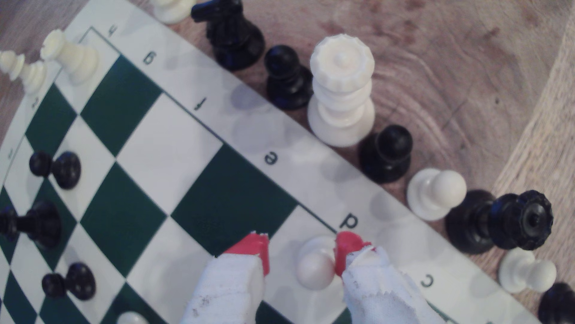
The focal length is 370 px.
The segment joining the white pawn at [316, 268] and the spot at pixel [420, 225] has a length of 4.6cm.
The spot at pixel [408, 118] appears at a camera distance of 13.9cm.
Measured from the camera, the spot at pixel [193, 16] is 11.7cm away.
